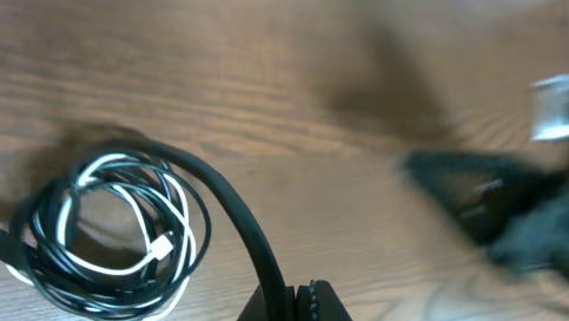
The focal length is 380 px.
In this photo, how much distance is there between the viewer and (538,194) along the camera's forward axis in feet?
0.76

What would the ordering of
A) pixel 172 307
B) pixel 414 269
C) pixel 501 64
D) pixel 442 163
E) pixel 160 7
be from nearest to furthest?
pixel 442 163 < pixel 172 307 < pixel 160 7 < pixel 414 269 < pixel 501 64

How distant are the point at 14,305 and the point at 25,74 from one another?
0.17 m

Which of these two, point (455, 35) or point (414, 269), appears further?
point (455, 35)

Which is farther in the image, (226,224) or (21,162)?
(226,224)

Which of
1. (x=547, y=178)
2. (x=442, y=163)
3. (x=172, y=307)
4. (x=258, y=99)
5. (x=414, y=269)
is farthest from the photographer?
(x=414, y=269)

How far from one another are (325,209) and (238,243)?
4.23 inches

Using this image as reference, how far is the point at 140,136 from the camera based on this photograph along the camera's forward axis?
0.33 meters

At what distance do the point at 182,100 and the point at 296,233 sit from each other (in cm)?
17.1

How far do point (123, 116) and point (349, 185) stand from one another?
247 mm

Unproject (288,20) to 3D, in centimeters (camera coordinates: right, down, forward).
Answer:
(0.4, -15.1, 41.7)

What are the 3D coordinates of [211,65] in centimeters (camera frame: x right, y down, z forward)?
(-6.9, -9.0, 36.6)

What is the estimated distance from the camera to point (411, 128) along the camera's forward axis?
50.3 cm

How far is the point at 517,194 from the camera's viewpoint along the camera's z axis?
0.24 m

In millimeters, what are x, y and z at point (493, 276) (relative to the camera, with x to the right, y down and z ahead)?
(314, 175, 562)

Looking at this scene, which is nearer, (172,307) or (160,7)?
(172,307)

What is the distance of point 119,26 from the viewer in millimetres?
327

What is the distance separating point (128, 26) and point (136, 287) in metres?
0.21

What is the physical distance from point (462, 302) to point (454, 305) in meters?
0.02

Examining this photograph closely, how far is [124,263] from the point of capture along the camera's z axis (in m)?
0.31

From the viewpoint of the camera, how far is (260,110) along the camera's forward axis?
38.8 centimetres

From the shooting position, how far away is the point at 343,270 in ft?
1.38

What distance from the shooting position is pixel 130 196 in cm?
30.7
